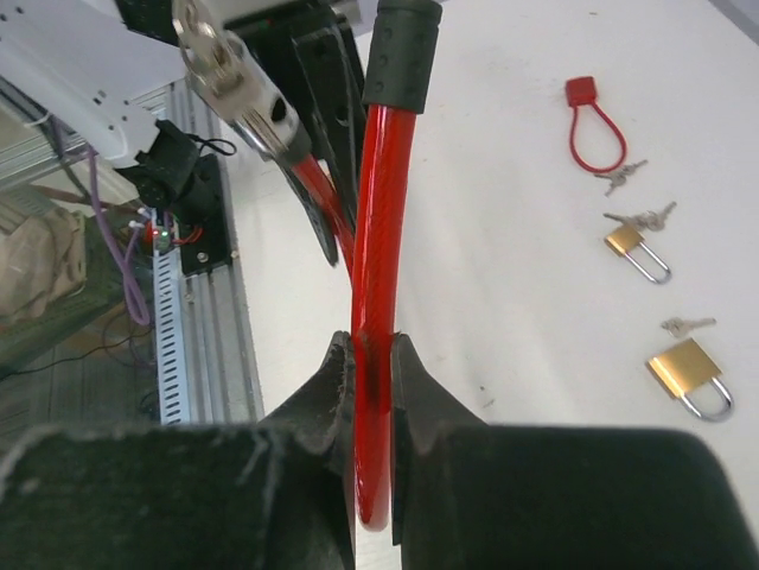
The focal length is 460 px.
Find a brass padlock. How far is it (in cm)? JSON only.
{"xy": [683, 368], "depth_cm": 41.7}
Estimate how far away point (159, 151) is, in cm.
52.8
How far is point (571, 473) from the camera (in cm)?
3.3
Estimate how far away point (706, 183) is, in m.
0.503
